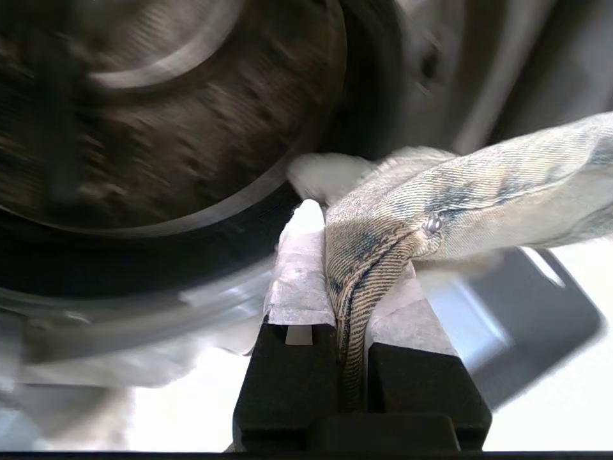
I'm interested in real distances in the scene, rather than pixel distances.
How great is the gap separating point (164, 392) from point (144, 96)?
1.955 ft

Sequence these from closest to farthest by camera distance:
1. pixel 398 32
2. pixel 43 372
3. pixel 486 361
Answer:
pixel 398 32, pixel 43 372, pixel 486 361

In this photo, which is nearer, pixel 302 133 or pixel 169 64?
pixel 302 133

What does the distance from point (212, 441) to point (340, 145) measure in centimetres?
62.3

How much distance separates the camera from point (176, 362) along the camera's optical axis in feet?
2.239

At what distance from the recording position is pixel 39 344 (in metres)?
0.448

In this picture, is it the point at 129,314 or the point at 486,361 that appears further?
the point at 486,361

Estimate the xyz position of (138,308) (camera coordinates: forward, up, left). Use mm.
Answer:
(525, -100, 215)

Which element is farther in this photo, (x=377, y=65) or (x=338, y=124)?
(x=338, y=124)

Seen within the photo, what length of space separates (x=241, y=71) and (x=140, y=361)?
541mm

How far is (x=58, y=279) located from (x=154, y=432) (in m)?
0.529

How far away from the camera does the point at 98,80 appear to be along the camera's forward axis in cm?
76.2

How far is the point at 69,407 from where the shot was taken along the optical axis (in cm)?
75.1

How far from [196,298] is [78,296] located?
0.530 ft

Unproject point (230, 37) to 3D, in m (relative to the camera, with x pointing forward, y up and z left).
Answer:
(0.790, 0.370, 0.147)

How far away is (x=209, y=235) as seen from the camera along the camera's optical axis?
567 millimetres

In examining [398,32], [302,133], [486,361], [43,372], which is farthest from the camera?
[486,361]

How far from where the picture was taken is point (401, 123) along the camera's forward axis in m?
0.445

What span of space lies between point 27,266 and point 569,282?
0.663 metres

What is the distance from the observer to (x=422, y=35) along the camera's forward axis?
0.356 metres

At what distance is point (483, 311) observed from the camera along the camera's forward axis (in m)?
0.820

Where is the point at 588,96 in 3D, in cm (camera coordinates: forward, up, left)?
(46.5, 15.0, -31.8)

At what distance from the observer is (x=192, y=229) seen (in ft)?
1.870
